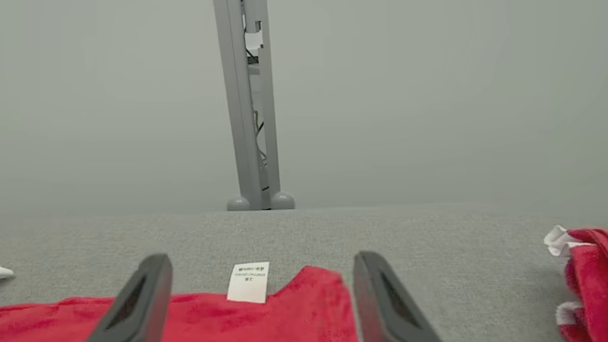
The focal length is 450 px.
[request] Range to the slim grey upright post @ (241, 33)? A rough figure will do. Use a full sentence.
[reply] From the lens, the slim grey upright post @ (241, 33) is about 658 mm away.
[request] From the camera, how far is the surface at (527, 269)? A rough figure will do. Use a full sentence.
[reply] The camera sees the surface at (527, 269) at a depth of 337 mm.
[request] Camera distance of the surface at (35, 274)? A rough figure will do. Tell me briefly.
[reply] The surface at (35, 274) is at a depth of 358 mm.
[request] How much distance separates the camera from the surface at (312, 172)? A rough figure will do. Use a full sentence.
[reply] In this image, the depth of the surface at (312, 172) is roughly 730 mm.
[request] Distance of the surface at (160, 112) from the lens? A rough figure will do. Use a full sentence.
[reply] The estimated depth of the surface at (160, 112) from the camera is 690 mm.
[request] Depth reading at the surface at (262, 206)? A rough figure will do. Use a full sentence.
[reply] Relative to the camera, the surface at (262, 206) sits at a depth of 751 mm.
[request] How far do you reckon the slim grey upright post @ (241, 33) is from the surface at (262, 206)? A rough figure will do. Use a full sentence.
[reply] The slim grey upright post @ (241, 33) and the surface at (262, 206) sit about 269 mm from each other.
[request] Along the viewing direction, how far away is the surface at (540, 74)? A rough figure will do. Tell me briefly.
[reply] The depth of the surface at (540, 74) is 663 mm.
